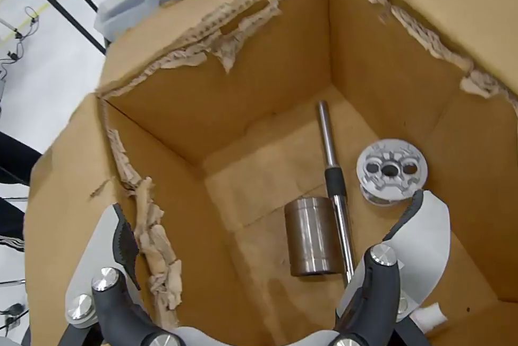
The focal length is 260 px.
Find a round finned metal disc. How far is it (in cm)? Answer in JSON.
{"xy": [392, 170], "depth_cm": 23.6}
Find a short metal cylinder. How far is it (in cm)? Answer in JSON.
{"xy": [314, 247], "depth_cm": 24.1}
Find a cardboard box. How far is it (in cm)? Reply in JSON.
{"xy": [439, 35], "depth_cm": 14.6}
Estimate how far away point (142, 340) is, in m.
0.067
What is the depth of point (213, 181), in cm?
35.2
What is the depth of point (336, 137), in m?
0.311
